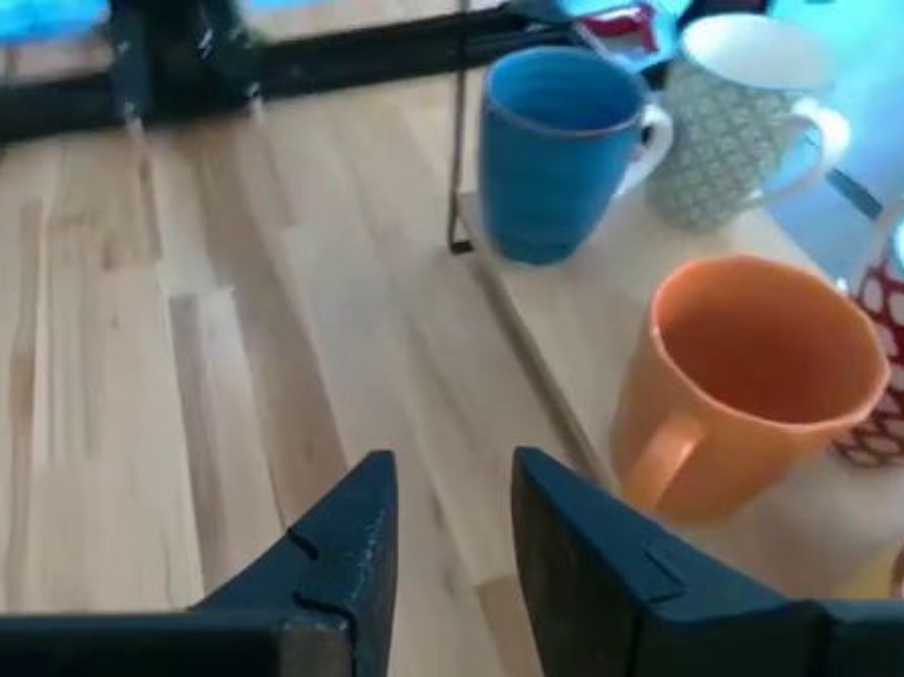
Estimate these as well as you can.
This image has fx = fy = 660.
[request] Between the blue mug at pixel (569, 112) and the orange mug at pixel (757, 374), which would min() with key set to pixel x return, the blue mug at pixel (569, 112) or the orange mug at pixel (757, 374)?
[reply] the blue mug
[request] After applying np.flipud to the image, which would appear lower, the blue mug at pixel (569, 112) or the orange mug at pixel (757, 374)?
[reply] the blue mug
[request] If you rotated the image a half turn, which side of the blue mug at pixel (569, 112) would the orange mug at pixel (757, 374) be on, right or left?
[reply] left
